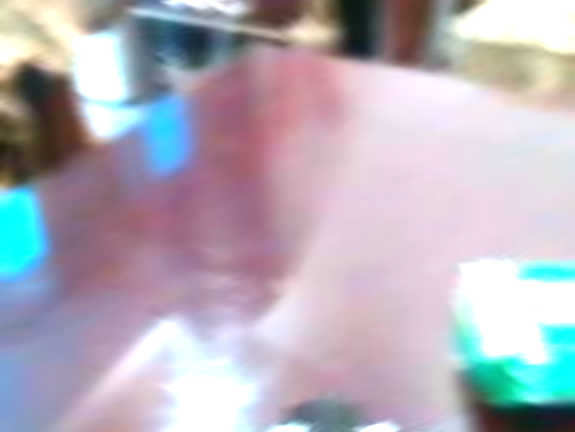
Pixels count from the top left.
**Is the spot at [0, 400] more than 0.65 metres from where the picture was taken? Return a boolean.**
false

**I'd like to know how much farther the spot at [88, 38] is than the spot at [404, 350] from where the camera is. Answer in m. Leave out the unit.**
0.676

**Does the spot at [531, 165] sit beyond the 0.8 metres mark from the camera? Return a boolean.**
false

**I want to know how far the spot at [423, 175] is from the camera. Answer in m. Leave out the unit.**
0.464

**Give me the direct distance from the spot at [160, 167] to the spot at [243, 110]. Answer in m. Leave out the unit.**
0.114

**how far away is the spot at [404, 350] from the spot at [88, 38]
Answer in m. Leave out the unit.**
0.848

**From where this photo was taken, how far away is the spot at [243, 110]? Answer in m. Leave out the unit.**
0.588

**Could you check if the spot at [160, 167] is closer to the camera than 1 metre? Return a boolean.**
true

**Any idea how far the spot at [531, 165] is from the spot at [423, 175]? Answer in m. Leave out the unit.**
0.089

